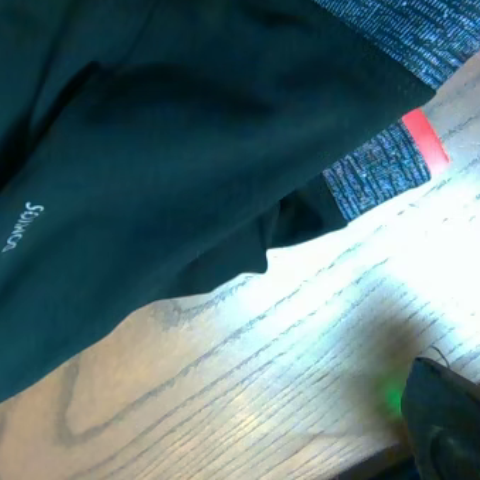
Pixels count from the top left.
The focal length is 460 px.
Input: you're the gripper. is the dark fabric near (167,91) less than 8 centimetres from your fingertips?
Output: No.
